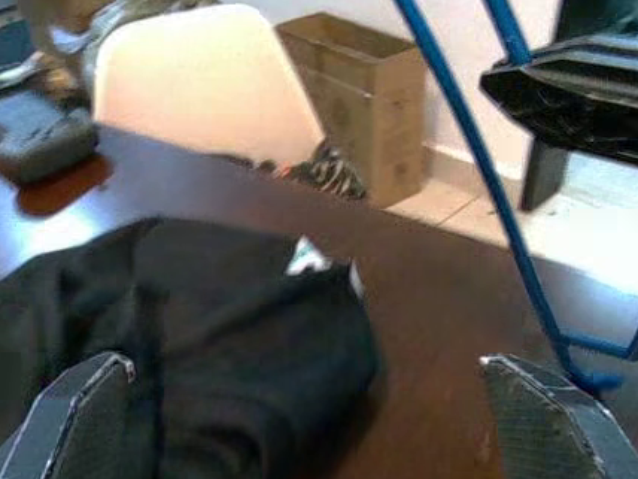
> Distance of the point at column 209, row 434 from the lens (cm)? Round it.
26
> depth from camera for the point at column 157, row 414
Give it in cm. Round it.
26
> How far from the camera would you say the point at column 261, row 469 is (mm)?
248
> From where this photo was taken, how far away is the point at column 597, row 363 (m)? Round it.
0.33
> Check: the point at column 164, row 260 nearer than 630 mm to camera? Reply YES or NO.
YES
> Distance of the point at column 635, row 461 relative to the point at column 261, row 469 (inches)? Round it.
8
